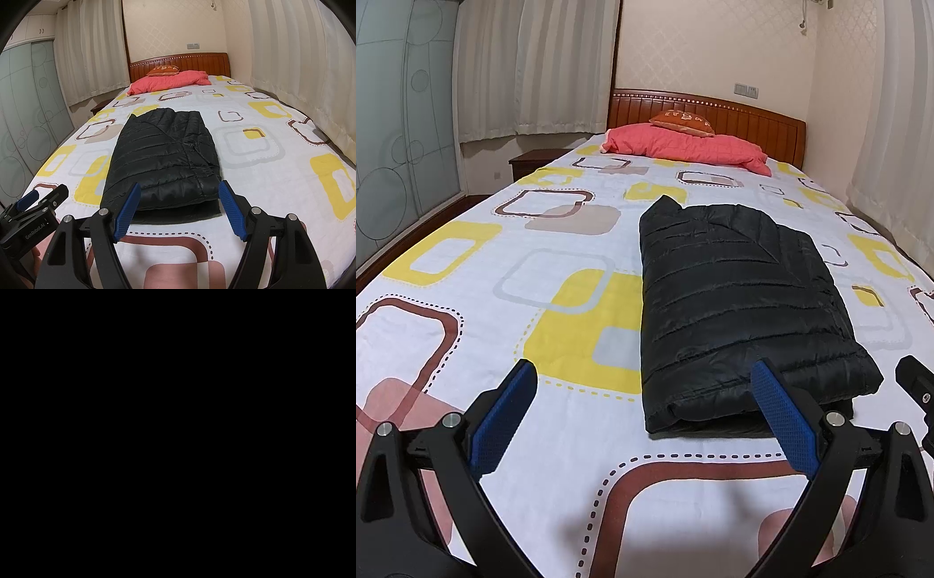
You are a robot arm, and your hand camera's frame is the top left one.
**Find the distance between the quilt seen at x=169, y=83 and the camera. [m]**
1.257 m

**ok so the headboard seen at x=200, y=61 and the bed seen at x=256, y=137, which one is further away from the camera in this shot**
the headboard

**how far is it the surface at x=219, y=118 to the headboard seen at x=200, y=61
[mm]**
1399 mm

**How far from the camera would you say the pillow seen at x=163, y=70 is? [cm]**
130.6 cm

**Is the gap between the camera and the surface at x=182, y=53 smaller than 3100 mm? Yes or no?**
yes

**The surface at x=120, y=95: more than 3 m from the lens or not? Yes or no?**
no

